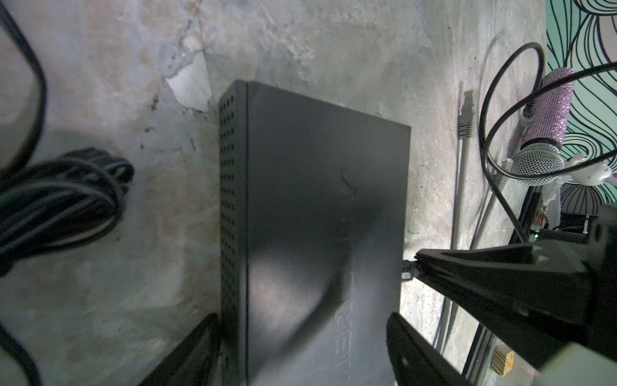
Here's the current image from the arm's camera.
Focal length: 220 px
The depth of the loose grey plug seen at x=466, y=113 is 21.0 cm.
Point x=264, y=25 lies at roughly 9.9 cm from the camera.
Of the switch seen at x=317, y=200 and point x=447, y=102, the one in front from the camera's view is the switch seen at x=317, y=200.
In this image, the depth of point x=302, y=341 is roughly 9.1 cm.
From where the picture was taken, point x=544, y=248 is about 13.0 cm away.
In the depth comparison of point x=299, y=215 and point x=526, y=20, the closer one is point x=299, y=215.
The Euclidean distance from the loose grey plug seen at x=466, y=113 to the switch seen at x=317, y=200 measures 21.0 cm.
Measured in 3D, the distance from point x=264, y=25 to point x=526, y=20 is 42.3 cm.
